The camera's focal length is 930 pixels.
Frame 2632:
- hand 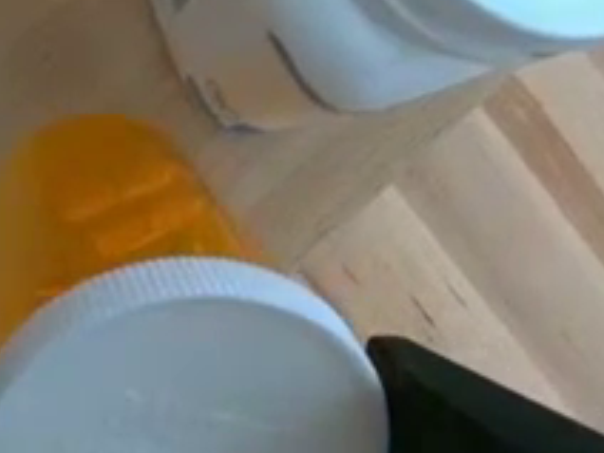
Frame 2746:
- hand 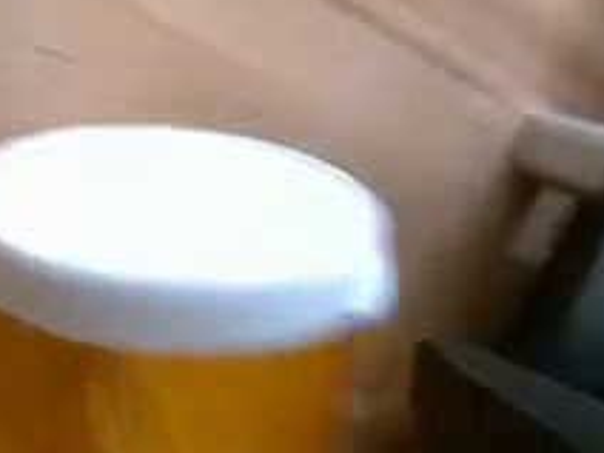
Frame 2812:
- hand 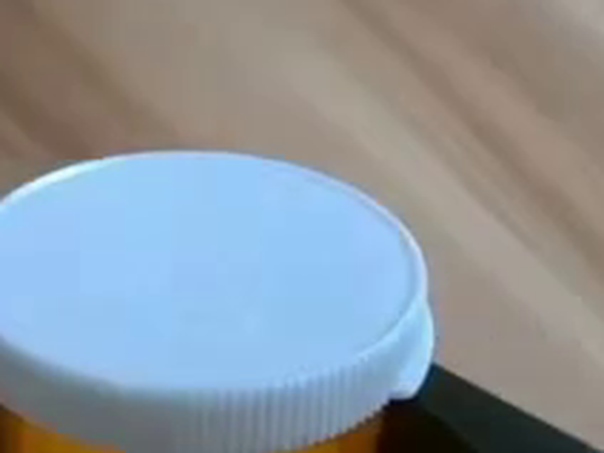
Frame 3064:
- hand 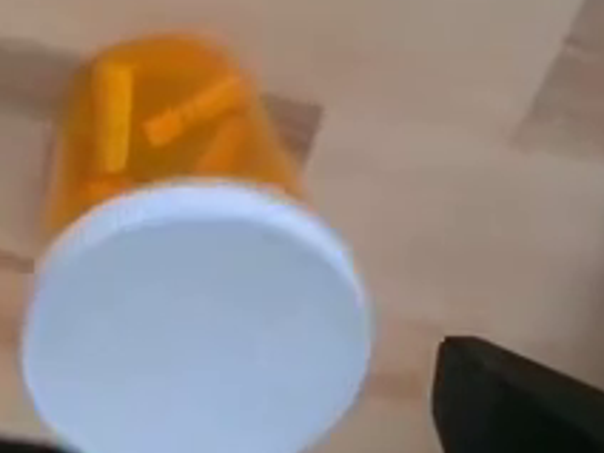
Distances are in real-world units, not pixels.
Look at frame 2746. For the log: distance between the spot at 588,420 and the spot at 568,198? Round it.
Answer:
9 centimetres
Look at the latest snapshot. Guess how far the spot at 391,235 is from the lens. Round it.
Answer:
19 centimetres
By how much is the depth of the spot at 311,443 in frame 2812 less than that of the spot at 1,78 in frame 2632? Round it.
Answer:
8 centimetres
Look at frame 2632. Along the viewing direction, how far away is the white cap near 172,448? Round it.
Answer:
9 centimetres
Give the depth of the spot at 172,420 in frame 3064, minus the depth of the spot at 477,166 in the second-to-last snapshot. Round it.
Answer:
-17 centimetres
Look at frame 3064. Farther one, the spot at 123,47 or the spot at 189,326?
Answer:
the spot at 123,47
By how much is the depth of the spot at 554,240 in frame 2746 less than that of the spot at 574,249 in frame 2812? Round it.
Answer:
13 centimetres
